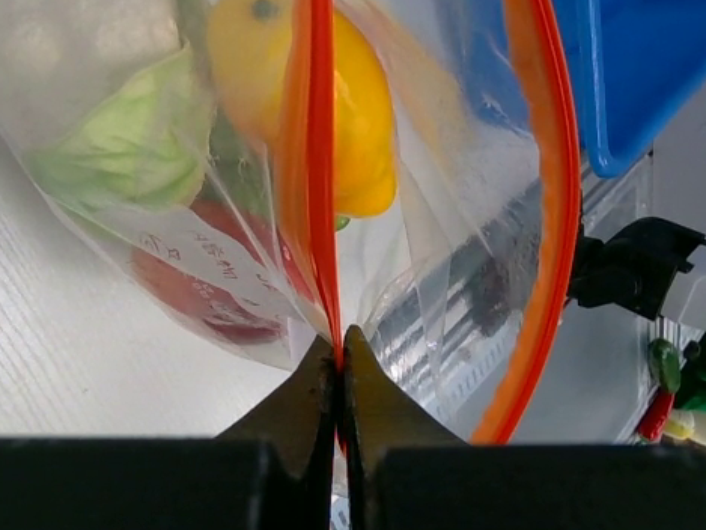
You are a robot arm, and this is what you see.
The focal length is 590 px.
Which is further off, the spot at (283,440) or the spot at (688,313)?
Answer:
The spot at (688,313).
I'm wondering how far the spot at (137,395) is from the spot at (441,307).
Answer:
About 28 centimeters.
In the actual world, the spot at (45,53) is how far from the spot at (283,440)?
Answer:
About 22 centimeters.
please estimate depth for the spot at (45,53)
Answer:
About 23 centimeters.
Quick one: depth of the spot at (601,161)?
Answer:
About 40 centimeters.
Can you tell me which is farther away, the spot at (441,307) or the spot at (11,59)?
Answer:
The spot at (441,307).
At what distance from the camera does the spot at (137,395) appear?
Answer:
About 33 centimeters.
